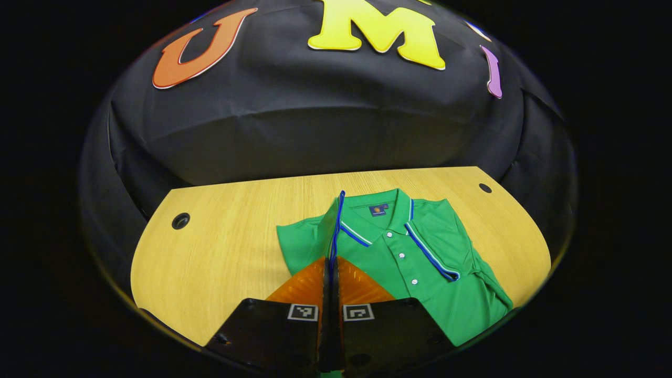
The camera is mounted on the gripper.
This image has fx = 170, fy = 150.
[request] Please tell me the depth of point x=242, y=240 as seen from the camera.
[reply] 9.0 inches
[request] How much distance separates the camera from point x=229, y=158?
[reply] 13.0 inches
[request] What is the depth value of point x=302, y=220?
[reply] 10.8 inches
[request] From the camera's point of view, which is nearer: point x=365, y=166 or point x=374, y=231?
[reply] Point x=374, y=231
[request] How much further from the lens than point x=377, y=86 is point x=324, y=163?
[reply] 4.4 inches
